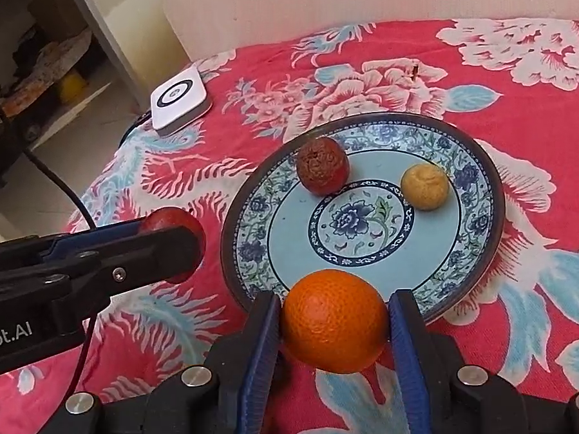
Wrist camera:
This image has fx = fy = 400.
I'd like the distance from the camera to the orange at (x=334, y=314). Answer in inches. 4.3
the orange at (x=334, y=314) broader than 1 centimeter yes
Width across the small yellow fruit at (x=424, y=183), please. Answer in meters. 0.024
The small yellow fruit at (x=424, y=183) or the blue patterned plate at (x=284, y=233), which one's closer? small yellow fruit
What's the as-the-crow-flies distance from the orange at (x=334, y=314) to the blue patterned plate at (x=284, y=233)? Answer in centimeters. 11.2
